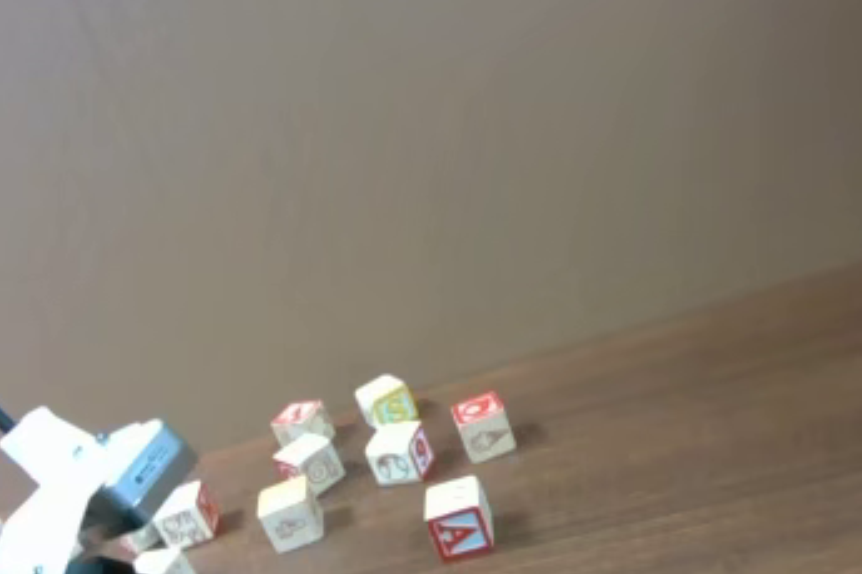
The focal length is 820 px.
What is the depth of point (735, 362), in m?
0.529
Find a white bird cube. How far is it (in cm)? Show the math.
Pixel: (289, 507)
Edge pixels: (277, 484), (301, 544)
Apparent size = √((301 - 277)² + (544 - 484)²) = 65 px
Physical size ≈ 3.9 cm
Distance from the camera = focal length · physical size / apparent size = 820 · 3.9 / 65 = 49.2 cm
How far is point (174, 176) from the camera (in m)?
0.571
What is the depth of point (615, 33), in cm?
53.5
